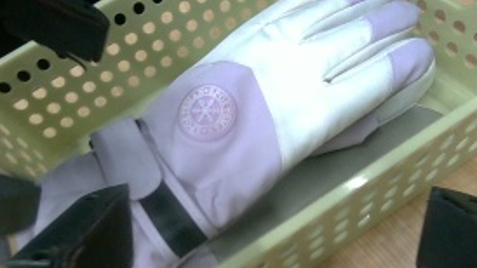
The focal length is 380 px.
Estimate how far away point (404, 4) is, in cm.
21.2
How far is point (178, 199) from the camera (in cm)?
17.0
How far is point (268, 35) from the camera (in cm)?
20.3
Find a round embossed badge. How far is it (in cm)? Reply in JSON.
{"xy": [209, 105], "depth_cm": 18.9}
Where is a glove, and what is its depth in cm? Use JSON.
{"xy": [319, 65], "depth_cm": 18.7}
